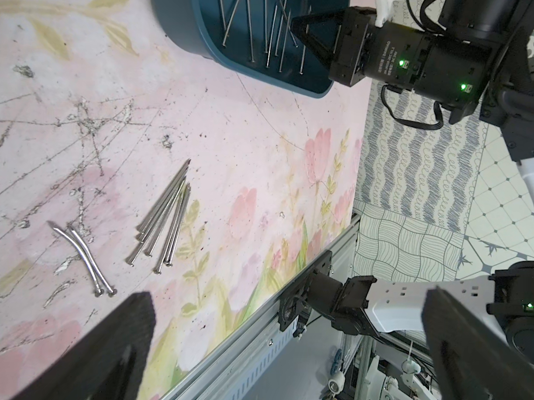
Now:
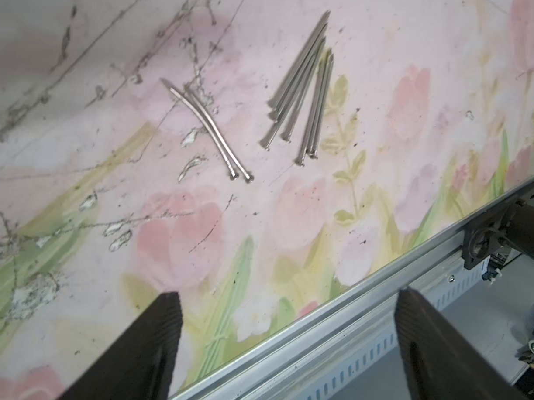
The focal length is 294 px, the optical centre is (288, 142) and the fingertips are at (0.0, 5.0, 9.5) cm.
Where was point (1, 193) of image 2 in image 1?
out of view
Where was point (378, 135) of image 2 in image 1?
[219, 238]
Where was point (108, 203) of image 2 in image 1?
out of view
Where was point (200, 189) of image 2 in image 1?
[64, 310]
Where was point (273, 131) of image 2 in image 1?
[138, 249]
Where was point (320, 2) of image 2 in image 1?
[184, 154]
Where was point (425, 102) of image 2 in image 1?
[253, 210]
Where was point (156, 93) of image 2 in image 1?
[40, 233]
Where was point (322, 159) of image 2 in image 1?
[175, 264]
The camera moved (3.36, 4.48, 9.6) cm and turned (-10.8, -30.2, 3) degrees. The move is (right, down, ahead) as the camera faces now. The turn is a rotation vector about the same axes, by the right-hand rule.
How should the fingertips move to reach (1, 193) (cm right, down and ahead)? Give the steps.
In image 1: out of view, so can't triangulate
Depth ~ 14.4 cm
Right of the camera ~ -14.1 cm
Down from the camera ~ 2.3 cm
Offset = (right, down, depth) - fingertips = (-14.1, 2.3, 14.4) - (0.0, 5.0, 9.5) = (-14.1, -2.7, 4.9) cm
Is that point where the fingertips would close? no
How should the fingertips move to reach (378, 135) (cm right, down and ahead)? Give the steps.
In image 1: (219, 238)
Lens distortion: small, but non-square pixels can throw off triangulation
Depth ~ 26.4 cm
Right of the camera = (x - centre x) * depth / focal length = (378 - 288) * 26.4 / 294 = 8.1 cm
Down from the camera = (y - centre y) * depth / focal length = (135 - 142) * 26.4 / 294 = -0.6 cm
Offset = (right, down, depth) - fingertips = (8.1, -0.6, 26.4) - (0.0, 5.0, 9.5) = (8.1, -5.6, 16.9) cm
Is that point where the fingertips would close? no
